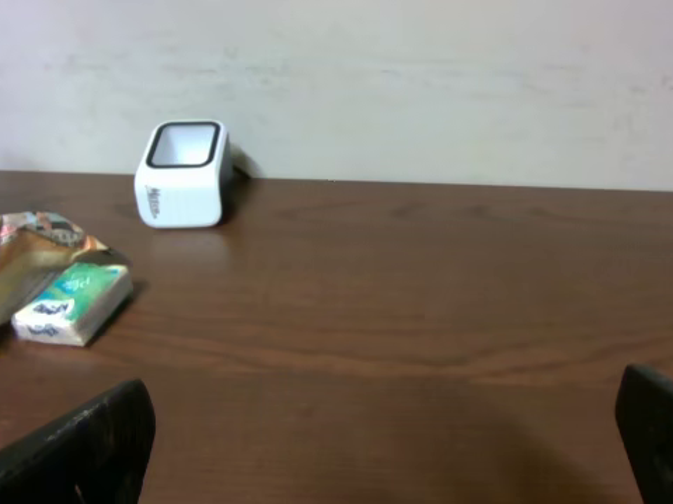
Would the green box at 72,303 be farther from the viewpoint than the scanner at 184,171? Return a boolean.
false
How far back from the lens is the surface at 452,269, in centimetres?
42.4 cm.
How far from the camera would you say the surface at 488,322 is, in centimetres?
It's 35.7 cm away.
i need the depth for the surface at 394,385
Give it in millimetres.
Roughly 308 mm from the viewpoint.
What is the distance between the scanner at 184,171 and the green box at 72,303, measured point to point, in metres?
roughly 0.181 m
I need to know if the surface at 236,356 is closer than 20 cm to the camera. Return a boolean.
false
